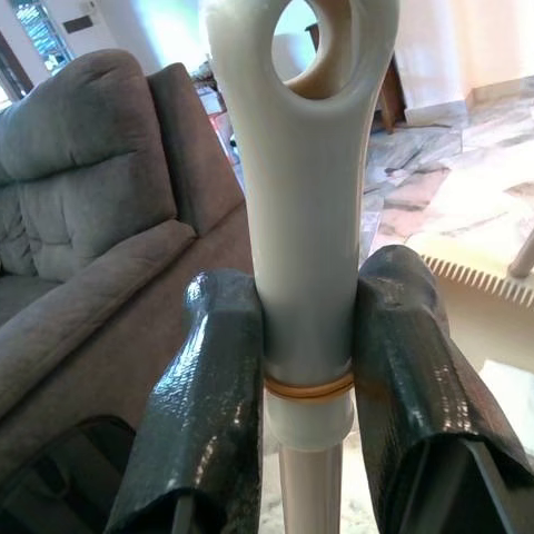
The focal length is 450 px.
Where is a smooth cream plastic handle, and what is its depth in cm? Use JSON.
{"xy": [300, 128], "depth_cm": 6.6}
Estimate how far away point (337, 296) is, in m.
0.085
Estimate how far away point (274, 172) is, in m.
0.071
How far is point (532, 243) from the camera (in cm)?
34.8
